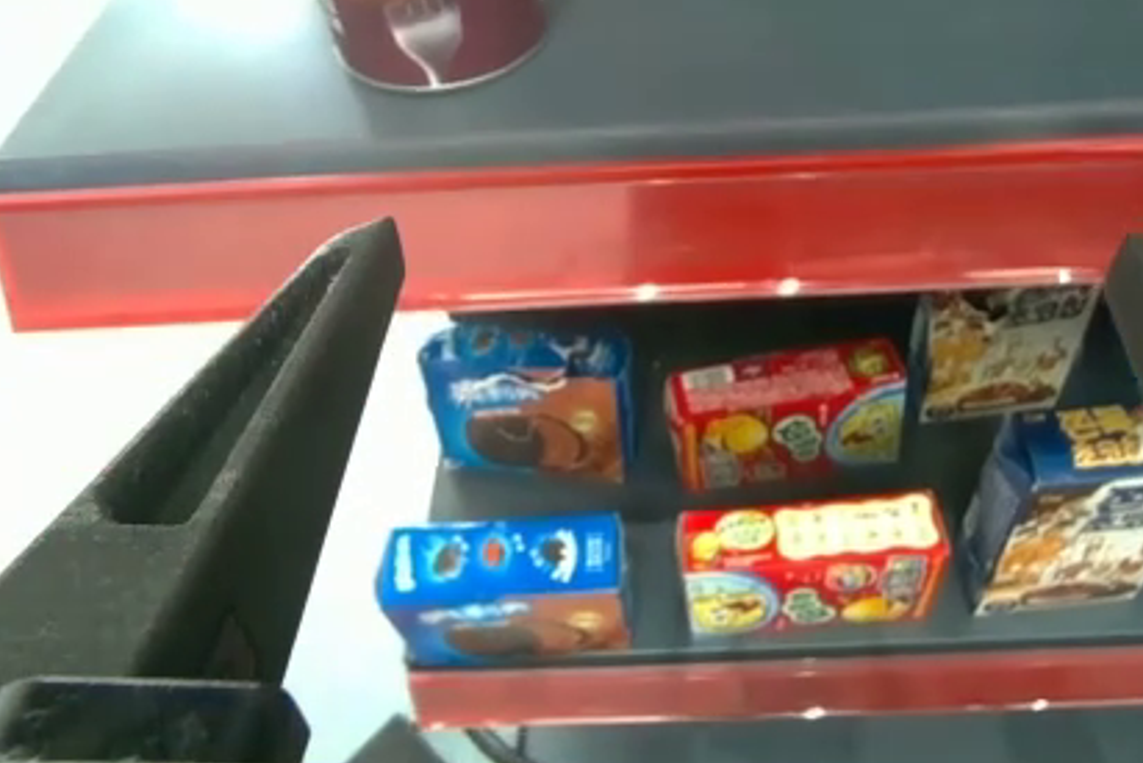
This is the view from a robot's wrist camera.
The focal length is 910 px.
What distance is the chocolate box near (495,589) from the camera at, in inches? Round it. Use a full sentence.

The chocolate box near (495,589) is at a depth of 19 inches.

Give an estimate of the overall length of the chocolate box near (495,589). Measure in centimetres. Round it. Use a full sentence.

The real-world length of the chocolate box near (495,589) comes to approximately 13 centimetres.

